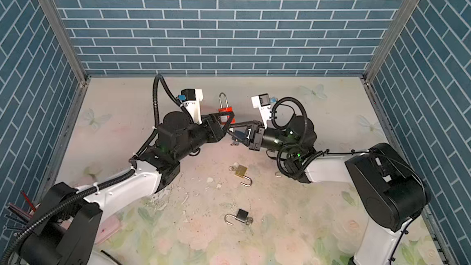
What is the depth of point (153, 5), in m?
1.025
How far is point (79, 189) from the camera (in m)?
0.483
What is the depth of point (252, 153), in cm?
100.1
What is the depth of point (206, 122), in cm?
72.6
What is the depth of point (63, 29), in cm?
107.9
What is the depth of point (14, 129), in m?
0.852
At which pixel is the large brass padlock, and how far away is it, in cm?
(241, 169), 96.8 cm
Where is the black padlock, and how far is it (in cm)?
(243, 216), 86.4 cm
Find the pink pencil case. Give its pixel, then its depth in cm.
(112, 224), 82.9 cm
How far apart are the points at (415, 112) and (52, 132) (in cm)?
124.0
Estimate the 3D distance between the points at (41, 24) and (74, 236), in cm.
80.8
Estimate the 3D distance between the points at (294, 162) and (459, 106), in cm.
49.1
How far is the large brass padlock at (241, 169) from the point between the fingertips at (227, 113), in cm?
24.3
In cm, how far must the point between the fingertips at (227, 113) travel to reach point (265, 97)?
11.2
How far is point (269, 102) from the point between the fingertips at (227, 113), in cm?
11.6
